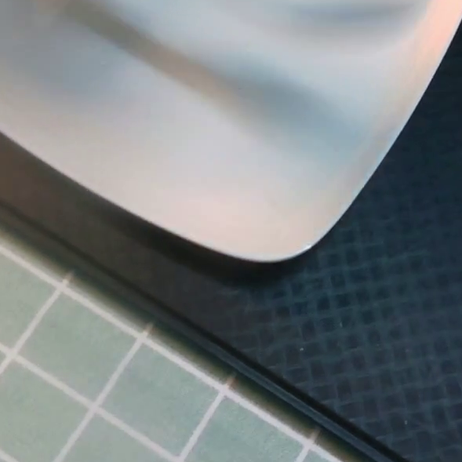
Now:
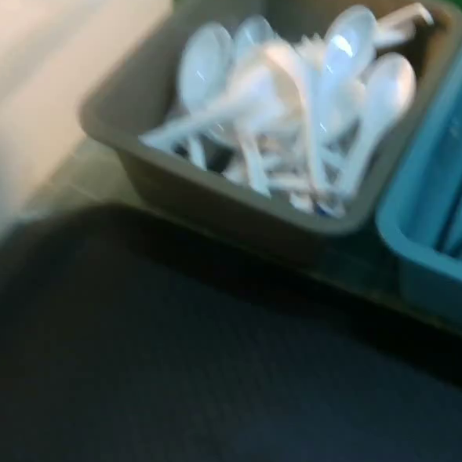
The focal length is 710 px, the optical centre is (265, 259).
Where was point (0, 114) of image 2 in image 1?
out of view
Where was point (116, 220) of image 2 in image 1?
out of view
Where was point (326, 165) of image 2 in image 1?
out of view
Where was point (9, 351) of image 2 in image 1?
out of view
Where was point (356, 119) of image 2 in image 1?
out of view
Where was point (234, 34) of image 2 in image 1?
out of view
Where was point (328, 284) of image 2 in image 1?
out of view
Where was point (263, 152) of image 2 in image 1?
out of view
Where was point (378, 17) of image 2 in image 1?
out of view
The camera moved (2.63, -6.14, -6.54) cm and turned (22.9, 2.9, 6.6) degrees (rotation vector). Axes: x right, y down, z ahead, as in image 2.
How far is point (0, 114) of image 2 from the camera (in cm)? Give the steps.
Match in image 1: out of view, so can't triangulate
Depth by eye ≈ 48.3 cm
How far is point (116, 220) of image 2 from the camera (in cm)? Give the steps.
Match in image 1: out of view, so can't triangulate
Depth by eye ≈ 57.8 cm
